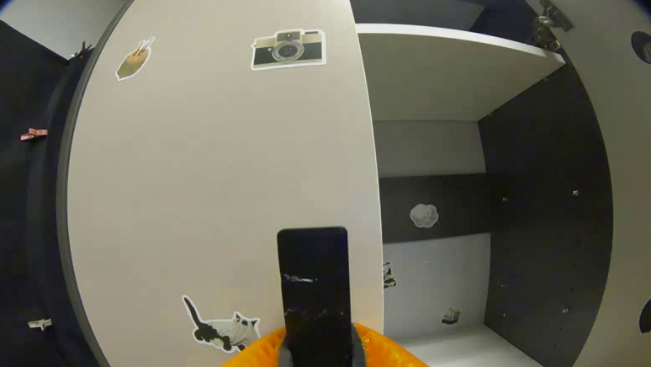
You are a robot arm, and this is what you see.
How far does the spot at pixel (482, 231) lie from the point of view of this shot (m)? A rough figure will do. Approx. 0.43 meters
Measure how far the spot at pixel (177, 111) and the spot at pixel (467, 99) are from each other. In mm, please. Approx. 385 millimeters
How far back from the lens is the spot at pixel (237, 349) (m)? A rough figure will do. Approx. 0.13 meters
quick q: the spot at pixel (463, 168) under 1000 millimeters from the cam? Yes
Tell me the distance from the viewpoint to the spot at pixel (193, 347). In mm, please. Approx. 135 millimeters
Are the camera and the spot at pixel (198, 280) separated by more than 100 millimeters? Yes
